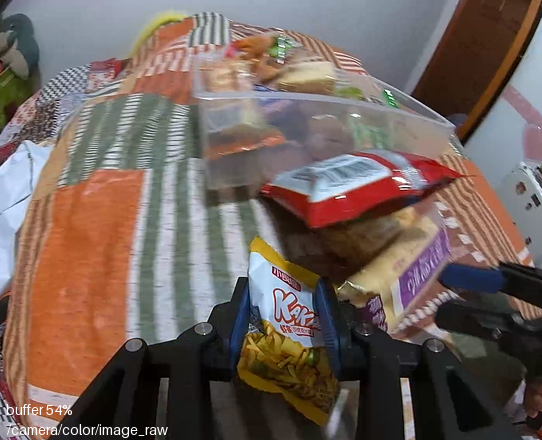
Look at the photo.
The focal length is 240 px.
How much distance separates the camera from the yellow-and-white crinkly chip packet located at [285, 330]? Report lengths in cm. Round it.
10cm.
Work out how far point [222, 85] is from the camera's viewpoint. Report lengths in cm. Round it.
16cm.
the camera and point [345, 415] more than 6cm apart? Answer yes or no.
Yes.
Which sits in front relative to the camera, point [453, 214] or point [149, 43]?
Point [453, 214].
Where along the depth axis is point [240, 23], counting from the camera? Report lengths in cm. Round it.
52cm.
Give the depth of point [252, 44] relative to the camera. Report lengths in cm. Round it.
20cm.
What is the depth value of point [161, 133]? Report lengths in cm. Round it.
21cm.
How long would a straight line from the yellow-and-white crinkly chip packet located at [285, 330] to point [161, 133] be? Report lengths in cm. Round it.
21cm.
